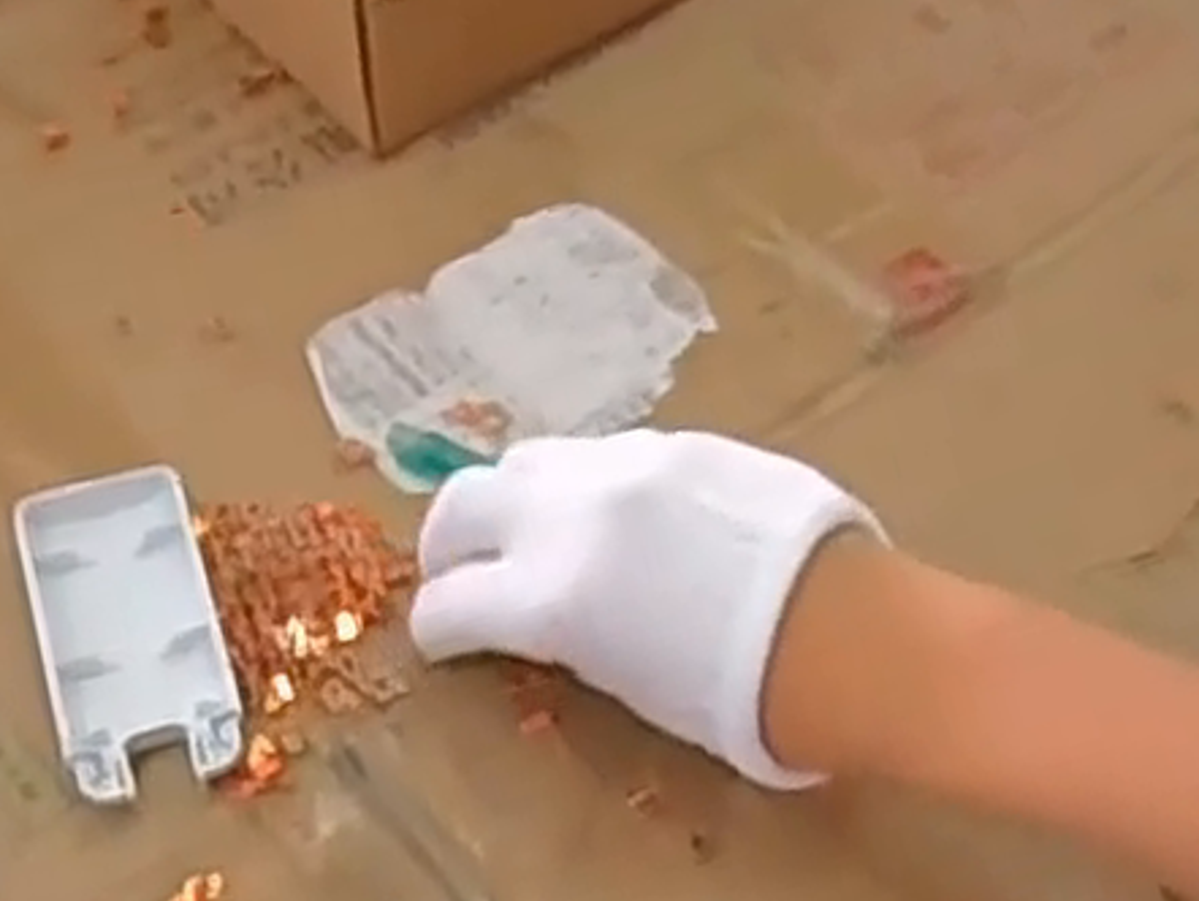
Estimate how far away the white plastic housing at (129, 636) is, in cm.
51.7
